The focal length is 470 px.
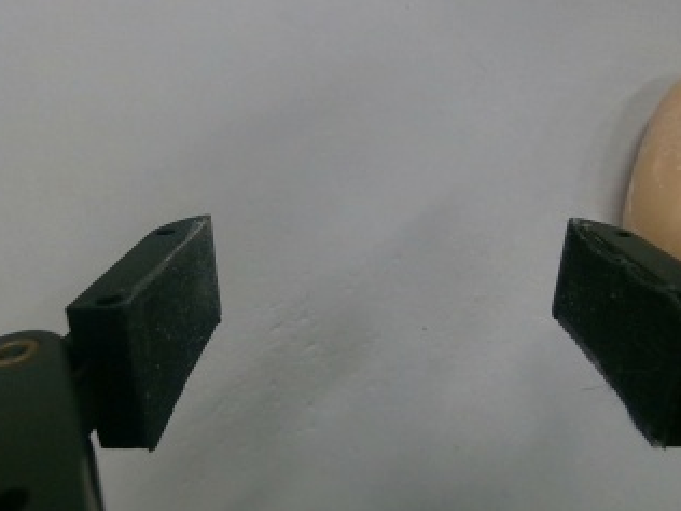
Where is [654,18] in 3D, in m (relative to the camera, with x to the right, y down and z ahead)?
(0.141, -0.106, 0.203)

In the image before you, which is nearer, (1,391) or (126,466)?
(1,391)

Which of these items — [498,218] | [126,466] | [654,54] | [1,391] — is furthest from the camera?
[654,54]

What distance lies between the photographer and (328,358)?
148 millimetres

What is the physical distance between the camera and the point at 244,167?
175 millimetres

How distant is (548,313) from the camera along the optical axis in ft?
0.504

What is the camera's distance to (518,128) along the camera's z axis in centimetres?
18.1

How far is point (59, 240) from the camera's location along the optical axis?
0.164m

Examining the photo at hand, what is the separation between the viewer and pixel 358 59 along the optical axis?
194mm

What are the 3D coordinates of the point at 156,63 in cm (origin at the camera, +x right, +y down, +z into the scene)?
(-7.5, -7.8, 19.3)

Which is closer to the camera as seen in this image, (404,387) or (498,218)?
(404,387)

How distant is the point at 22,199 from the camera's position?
0.170 metres

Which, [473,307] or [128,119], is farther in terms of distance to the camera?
[128,119]

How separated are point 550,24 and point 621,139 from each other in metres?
0.063

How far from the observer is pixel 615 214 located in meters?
0.168

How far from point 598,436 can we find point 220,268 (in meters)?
0.131

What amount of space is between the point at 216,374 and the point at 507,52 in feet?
0.563

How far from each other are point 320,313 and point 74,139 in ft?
0.380

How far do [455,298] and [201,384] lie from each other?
8.6cm

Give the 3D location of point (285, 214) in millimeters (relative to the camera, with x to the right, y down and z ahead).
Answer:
(-19, -14, 167)

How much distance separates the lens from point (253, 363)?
14.8 cm

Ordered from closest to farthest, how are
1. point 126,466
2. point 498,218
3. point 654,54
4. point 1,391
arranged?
point 1,391 < point 126,466 < point 498,218 < point 654,54
